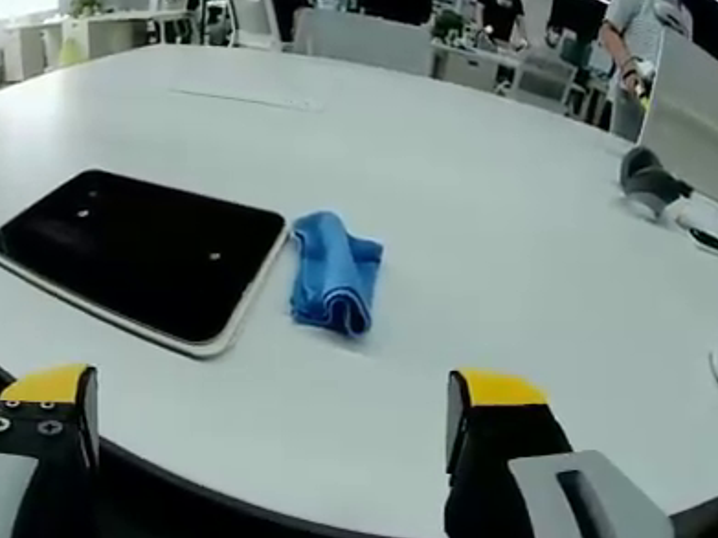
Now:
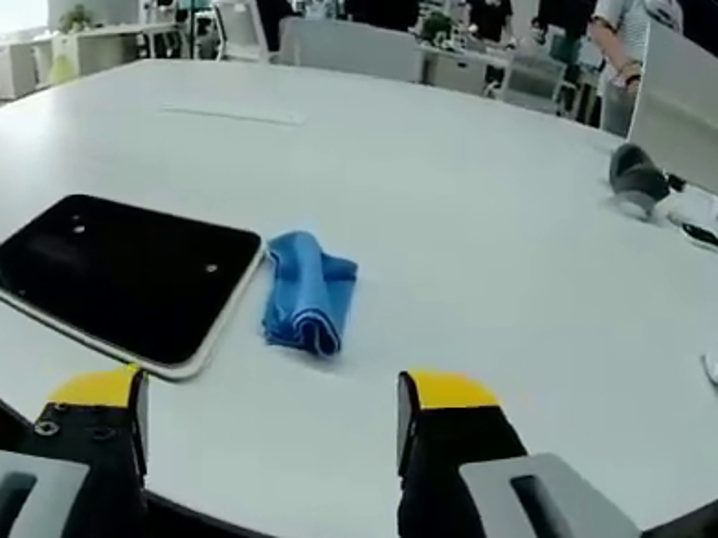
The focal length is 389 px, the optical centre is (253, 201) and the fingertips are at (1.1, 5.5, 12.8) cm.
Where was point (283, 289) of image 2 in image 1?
[310, 268]
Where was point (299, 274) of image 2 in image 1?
[326, 254]
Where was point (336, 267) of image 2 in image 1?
[362, 248]
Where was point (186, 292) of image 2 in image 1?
[207, 271]
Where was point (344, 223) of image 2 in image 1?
[362, 206]
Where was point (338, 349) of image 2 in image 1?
[368, 329]
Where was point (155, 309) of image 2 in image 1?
[175, 286]
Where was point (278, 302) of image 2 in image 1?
[305, 281]
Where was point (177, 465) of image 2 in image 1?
[200, 444]
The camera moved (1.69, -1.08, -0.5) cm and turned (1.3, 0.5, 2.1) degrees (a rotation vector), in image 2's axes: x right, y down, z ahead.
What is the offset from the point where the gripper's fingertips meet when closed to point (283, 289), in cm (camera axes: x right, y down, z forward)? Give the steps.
Same point in image 1: (310, 268)
Lens distortion: small
With the camera's turn undone = (310, 268) rotated by (-1.3, -0.5, -2.1) degrees = (309, 275)
Shift in x = 309 - 283 = 26 px
Pixels from centre = 309 - 253 = 56 px
Depth = (focal length × move right - pixels from centre × move ahead) / shift = (389 × 1.69 - 56 × (-0.5)) / 26 = (657.41 - (-28)) / 26 = 685.41 / 26 = 26.4 cm
Right of the camera ≈ 2.1 cm
Down from the camera ≈ 6.1 cm
From the fingertips = (right, down, depth) - fingertips = (2.1, 6.1, 26.4) - (1.1, 5.5, 12.8) = (1.0, 0.6, 13.6) cm
Would closing now pinch that exact spot? no
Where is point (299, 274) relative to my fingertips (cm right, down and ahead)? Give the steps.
Same point in image 1: (326, 254)
Lens distortion: small
With the camera's turn undone = (326, 254) rotated by (-1.3, -0.5, -2.1) degrees = (325, 260)
Shift in x = 325 - 299 = 26 px
Pixels from centre = 325 - 253 = 72 px
Depth = (focal length × move right - pixels from centre × move ahead) / shift = (389 × 1.69 - 72 × (-0.5)) / 26 = (657.41 - (-36)) / 26 = 693.41 / 26 = 26.7 cm
Right of the camera = (x - centre x) × depth / focal length = (299 - 253) × 26.7 / 389 = 3.2 cm
Down from the camera = (y - centre y) × depth / focal length = (274 - 201) × 26.7 / 389 = 5.0 cm
From the fingertips = (right, down, depth) - fingertips = (3.2, 5.0, 26.7) - (1.1, 5.5, 12.8) = (2.1, -0.5, 13.9) cm
Would closing now pinch that exact spot? no
